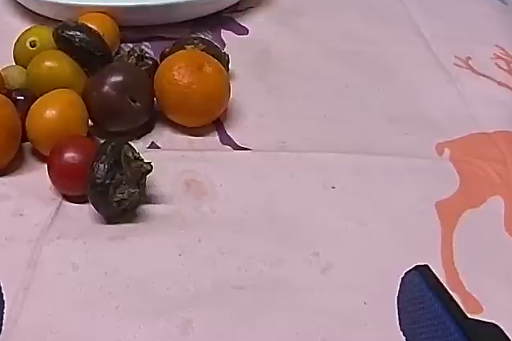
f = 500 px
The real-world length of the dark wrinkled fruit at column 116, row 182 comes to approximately 4.0 centimeters.
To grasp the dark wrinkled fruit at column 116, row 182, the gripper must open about 2.7 centimeters.
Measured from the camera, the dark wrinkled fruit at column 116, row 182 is 22.3 centimeters away.
